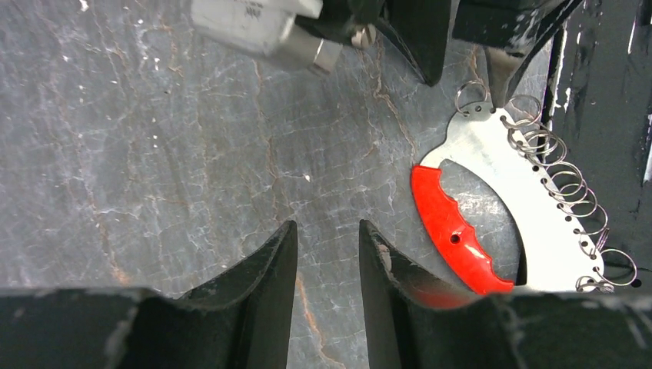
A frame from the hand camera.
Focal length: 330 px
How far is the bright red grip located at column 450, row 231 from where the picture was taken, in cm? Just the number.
23.5
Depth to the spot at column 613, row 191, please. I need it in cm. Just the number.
21.8
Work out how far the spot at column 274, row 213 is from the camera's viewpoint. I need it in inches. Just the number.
10.4
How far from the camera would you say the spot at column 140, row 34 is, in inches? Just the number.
10.2
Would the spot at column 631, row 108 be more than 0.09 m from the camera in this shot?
yes
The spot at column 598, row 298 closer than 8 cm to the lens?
yes
